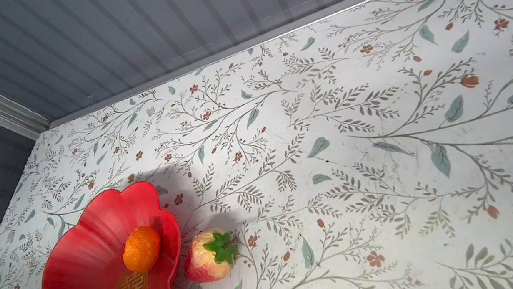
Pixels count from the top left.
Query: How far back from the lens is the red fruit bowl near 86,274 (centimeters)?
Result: 40.8 cm
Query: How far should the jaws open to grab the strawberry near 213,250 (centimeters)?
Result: 5.0 cm
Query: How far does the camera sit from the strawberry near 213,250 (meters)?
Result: 0.297 m
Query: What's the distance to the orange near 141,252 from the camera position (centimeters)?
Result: 34.9 cm
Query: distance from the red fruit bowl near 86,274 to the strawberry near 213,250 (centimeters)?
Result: 24.7 cm
